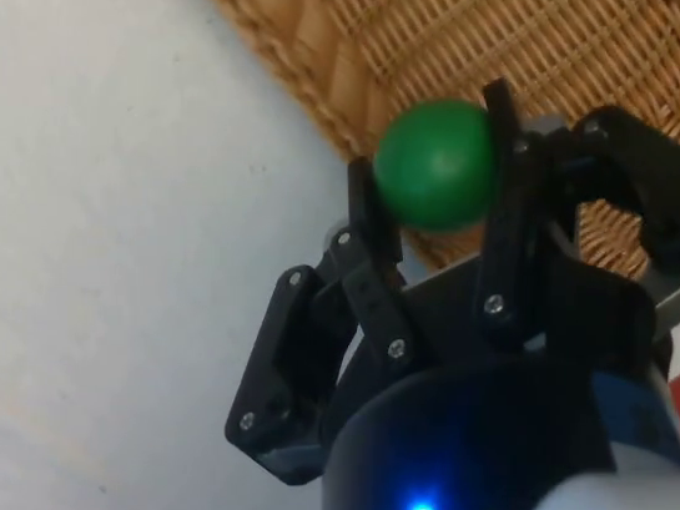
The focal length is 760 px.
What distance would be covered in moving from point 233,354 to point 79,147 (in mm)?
142

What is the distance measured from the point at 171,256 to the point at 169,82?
3.68 inches

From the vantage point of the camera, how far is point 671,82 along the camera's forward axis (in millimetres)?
368

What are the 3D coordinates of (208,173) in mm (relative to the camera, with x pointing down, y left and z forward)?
(-42, 67, 391)

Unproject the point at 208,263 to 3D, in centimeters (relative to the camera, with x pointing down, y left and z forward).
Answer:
(0.5, 7.1, 41.4)

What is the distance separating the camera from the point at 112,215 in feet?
1.31

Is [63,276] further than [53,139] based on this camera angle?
Yes

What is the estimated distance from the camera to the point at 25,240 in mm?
403

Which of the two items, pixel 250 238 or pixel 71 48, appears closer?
pixel 71 48

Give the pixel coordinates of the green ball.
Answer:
(436, 165)

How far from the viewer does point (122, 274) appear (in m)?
0.41

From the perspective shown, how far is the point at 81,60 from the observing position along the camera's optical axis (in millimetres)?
365

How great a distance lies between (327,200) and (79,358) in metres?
0.17

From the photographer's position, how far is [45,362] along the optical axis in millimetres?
437

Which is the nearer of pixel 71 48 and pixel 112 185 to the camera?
pixel 71 48

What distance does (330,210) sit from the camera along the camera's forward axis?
1.316 ft

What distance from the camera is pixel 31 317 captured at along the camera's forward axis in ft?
1.39

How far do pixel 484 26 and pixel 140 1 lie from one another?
159mm
